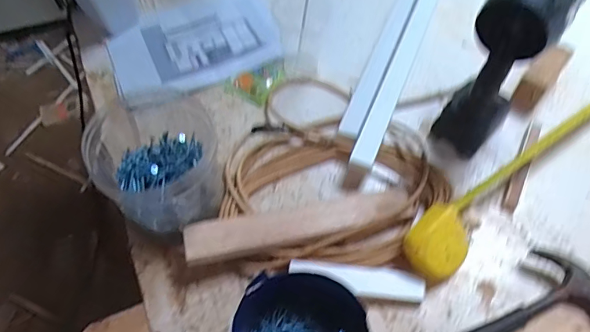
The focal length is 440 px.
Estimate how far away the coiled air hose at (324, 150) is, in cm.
63.6
